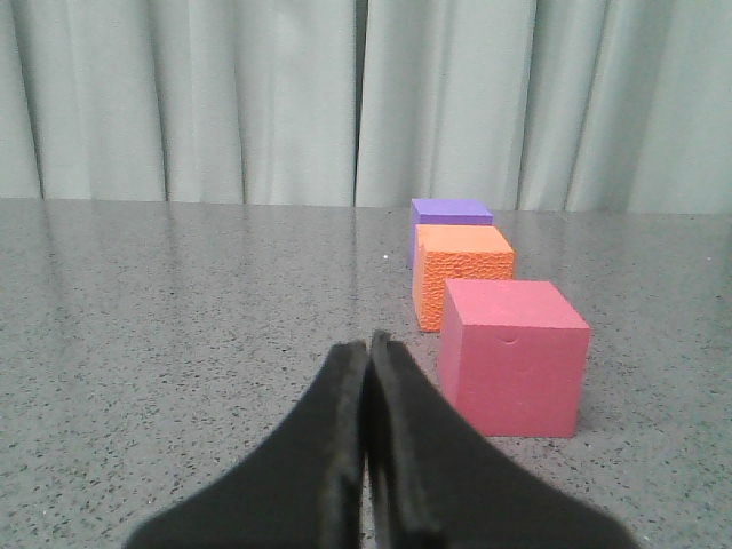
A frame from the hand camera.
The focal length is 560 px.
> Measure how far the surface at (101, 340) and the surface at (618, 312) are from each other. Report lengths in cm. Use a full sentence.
The actual distance between the surface at (101, 340) and the surface at (618, 312) is close to 36.8 centimetres.
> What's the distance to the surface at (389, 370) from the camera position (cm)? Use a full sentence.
Along the camera's viewing axis, the surface at (389, 370) is 9.8 centimetres out.
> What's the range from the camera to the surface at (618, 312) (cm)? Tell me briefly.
The surface at (618, 312) sits 43.3 centimetres from the camera.
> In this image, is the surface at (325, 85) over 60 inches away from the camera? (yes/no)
no
